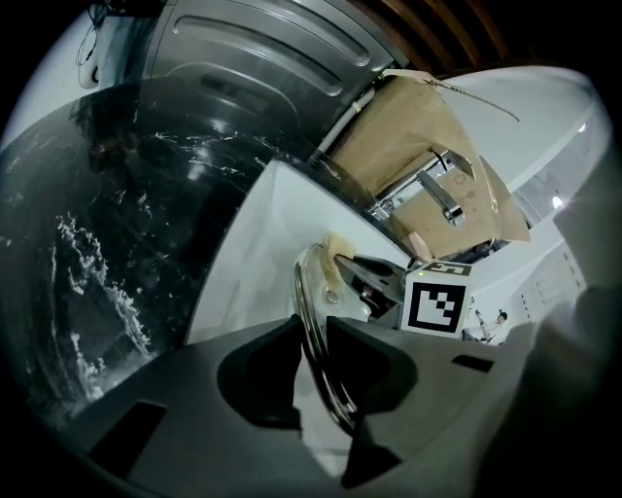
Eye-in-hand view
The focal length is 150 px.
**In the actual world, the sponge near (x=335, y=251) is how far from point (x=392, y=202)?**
0.151 meters

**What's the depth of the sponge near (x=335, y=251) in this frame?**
0.247 meters

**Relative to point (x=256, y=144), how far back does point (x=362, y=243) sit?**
0.161 meters

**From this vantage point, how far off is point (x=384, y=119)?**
0.230 meters

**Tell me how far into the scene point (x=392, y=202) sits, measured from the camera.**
0.262 meters

